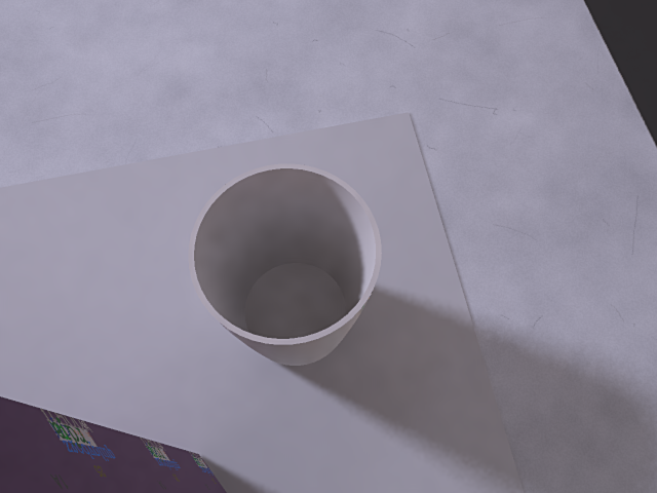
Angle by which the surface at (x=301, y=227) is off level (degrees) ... 84 deg
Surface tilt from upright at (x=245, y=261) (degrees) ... 7 deg
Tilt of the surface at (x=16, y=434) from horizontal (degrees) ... 90 deg
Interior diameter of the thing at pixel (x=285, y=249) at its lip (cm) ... 6.3 centimeters
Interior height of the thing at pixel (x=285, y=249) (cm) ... 8.1 centimeters
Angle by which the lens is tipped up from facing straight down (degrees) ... 21 deg
